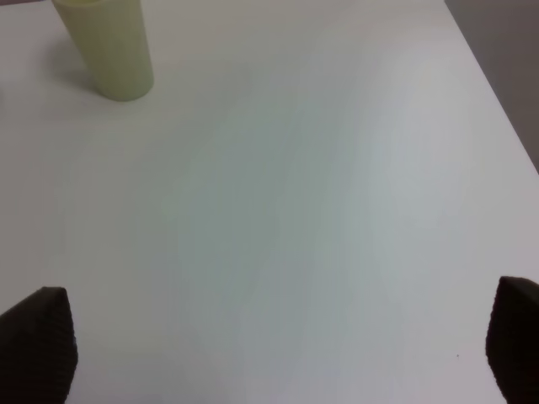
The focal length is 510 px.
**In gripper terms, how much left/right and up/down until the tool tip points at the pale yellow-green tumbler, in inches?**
Left: 5.0 inches / up: 1.6 inches

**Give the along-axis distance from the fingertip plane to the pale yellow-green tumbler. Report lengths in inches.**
13.7 inches

